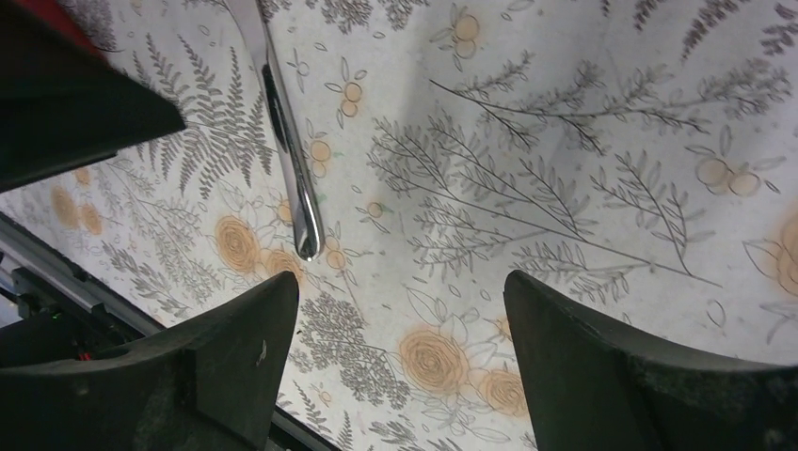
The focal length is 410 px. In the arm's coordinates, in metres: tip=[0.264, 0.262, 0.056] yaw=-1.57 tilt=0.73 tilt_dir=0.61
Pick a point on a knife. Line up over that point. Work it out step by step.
Knife: pixel (309, 237)
Going straight down, the gripper lands at: (452, 239)
Offset right in the image ≈ -0.086 m
Offset up in the image ≈ -0.011 m
Image right, in the arm's axes = (cos(yaw), sin(yaw)) = (cos(-1.57), sin(-1.57)) = (0.001, -1.000)
Image up, in the arm's axes = (-sin(yaw), cos(yaw)) = (1.000, 0.001)
Move = offset right × image right + offset up × image up = -0.086 × (0.001, -1.000) + (-0.011) × (1.000, 0.001) = (-0.011, 0.086) m
Target = tip + move = (0.264, 0.262) + (-0.011, 0.086) = (0.253, 0.348) m
Distance to move = √((-0.011)² + 0.086²) = 0.087 m
Lined up to begin with (within 0.02 m)? 0.087 ≥ 0.02, so no
